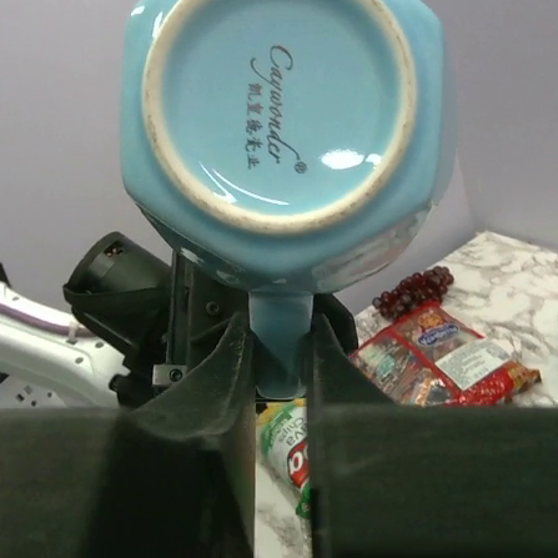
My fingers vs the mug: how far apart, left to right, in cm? Right by 0.3 centimetres.
